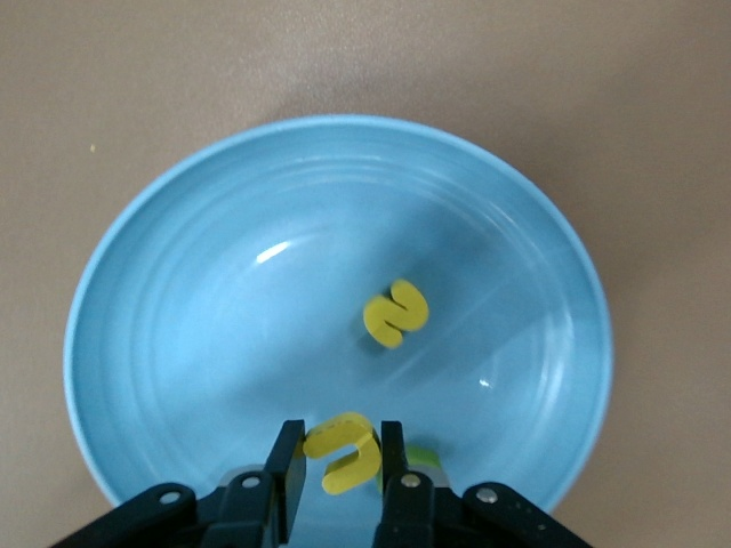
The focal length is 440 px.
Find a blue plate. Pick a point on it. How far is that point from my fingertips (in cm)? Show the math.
Where the fingertips would meet: at (341, 446), depth ~ 16.4 cm
Blue plate: at (171, 343), depth ~ 17.0 cm
Forward = object depth - fingertip depth = 17.0 - 16.4 = 0.6 cm
Right of the fingertips ~ -6.6 cm
Down from the fingertips ~ -3.8 cm
Straight-line distance = sqrt(forward**2 + right**2 + down**2) = sqrt(0.6**2 + (-6.6)**2 + (-3.8)**2) = 7.6 cm
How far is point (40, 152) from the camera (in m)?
0.156
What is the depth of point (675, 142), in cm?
16.7
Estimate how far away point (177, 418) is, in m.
0.178
